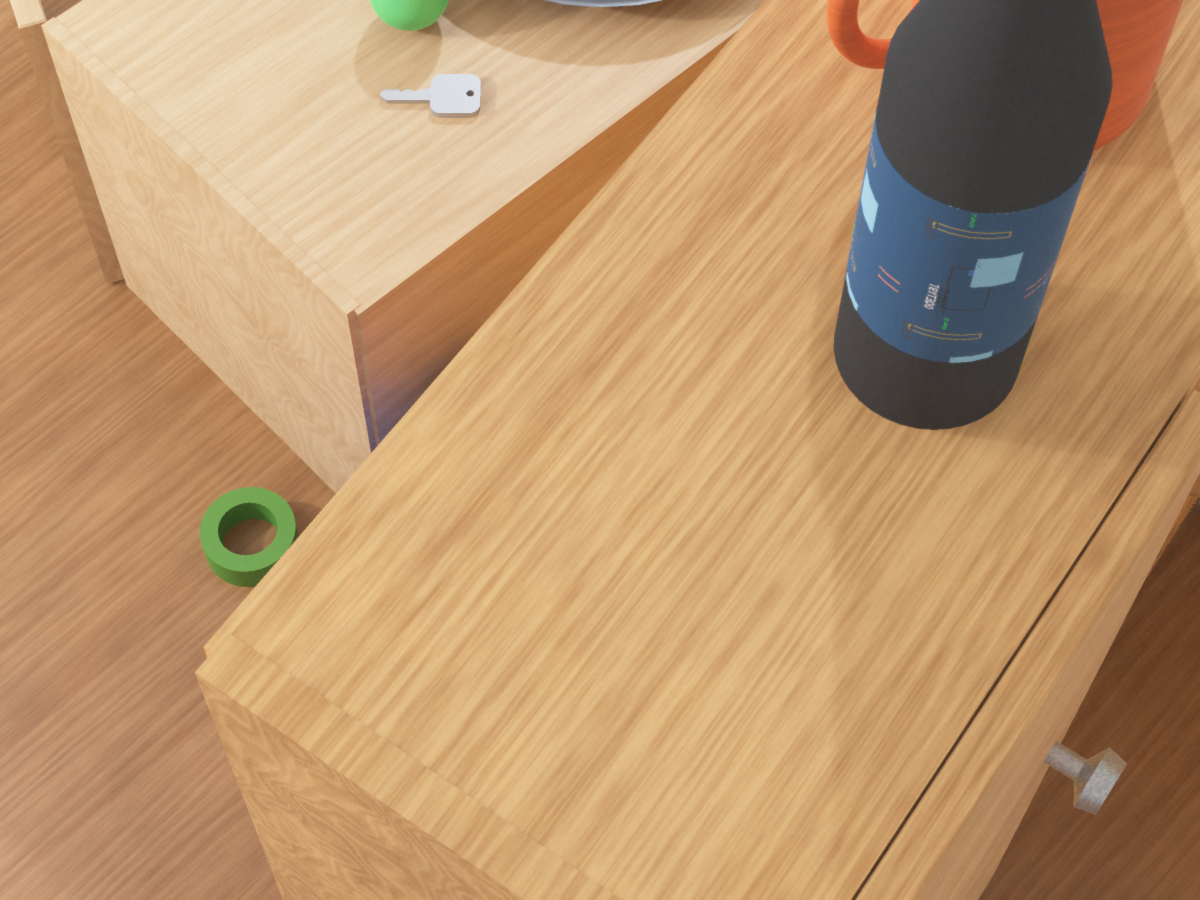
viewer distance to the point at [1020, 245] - 59 cm.
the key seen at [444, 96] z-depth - 103 cm.
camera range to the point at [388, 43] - 105 cm.
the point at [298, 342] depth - 106 cm.
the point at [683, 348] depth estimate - 69 cm.
